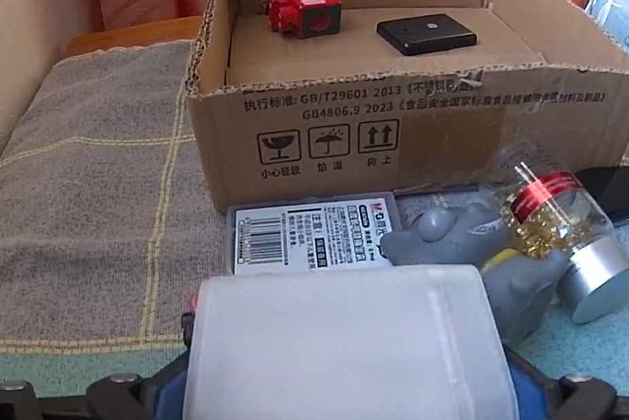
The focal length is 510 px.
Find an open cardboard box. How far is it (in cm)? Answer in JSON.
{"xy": [414, 113], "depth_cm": 23.8}
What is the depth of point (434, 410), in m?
0.106
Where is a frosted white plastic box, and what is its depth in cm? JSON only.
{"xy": [349, 366], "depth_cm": 11.4}
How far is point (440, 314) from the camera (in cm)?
12.5
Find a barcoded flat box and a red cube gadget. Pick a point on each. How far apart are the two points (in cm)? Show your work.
Barcoded flat box: at (312, 236), depth ≈ 24.6 cm
Red cube gadget: at (301, 14), depth ≈ 36.6 cm
Offset in the image plane ≈ 17.0 cm
Depth offset = 36.6 - 24.6 = 12.0 cm
Straight-line distance = sqrt(offset in the image plane^2 + depth offset^2) = sqrt(17.0^2 + 12.0^2) = 20.8 cm
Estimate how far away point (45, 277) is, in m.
0.230
